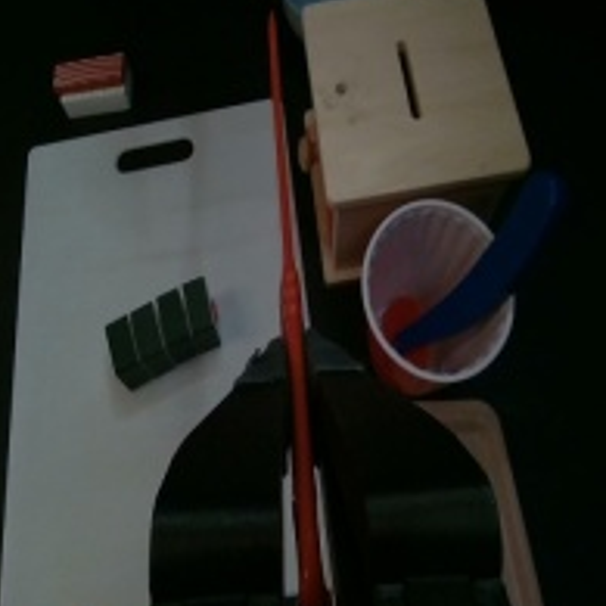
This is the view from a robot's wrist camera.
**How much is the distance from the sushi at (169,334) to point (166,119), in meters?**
0.207 m

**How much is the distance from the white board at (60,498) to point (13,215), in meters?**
0.229 m

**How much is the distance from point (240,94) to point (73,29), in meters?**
0.223 m

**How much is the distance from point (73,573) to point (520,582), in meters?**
0.347 m

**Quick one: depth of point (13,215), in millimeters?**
479 mm

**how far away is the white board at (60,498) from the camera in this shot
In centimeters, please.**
39.2 cm

